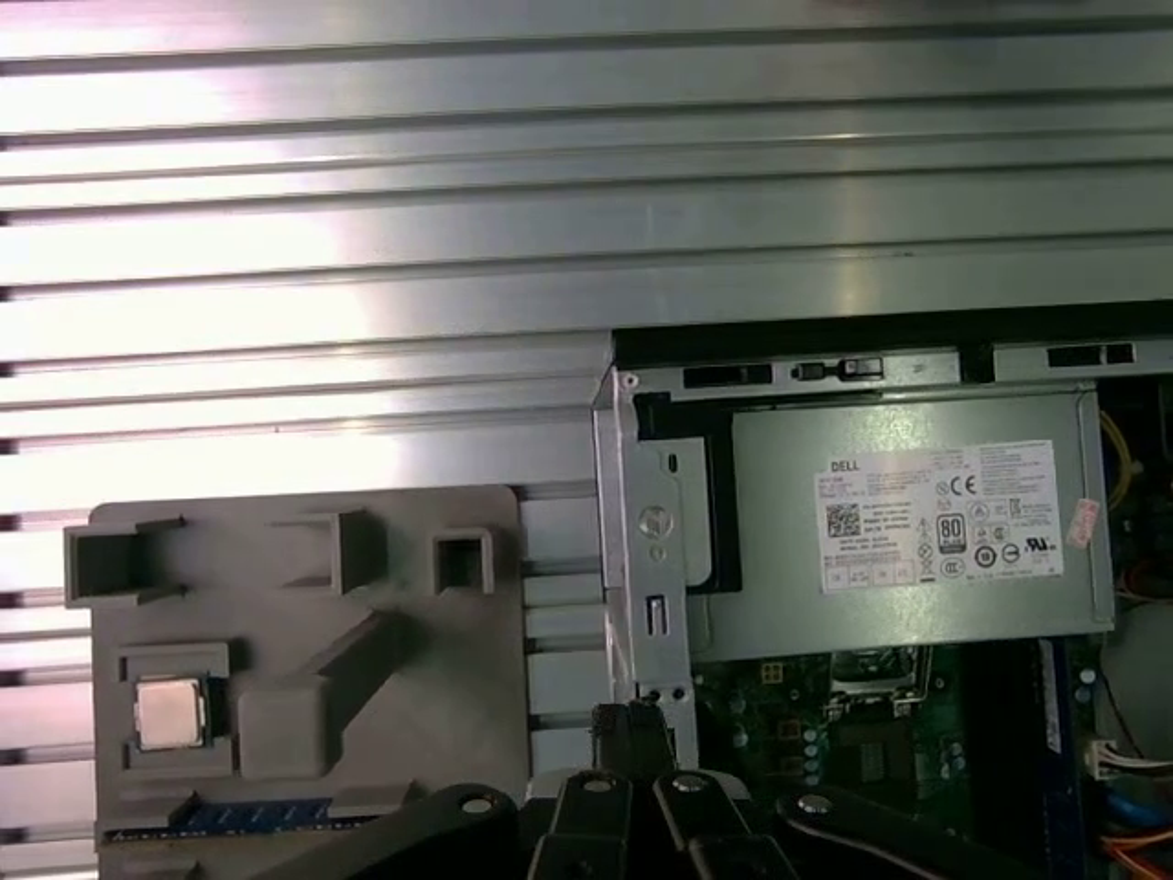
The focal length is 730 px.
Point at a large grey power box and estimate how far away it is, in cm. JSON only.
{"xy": [913, 517], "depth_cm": 22.5}
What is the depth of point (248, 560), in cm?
36.8
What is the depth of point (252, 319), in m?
0.380
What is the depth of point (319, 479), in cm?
37.7
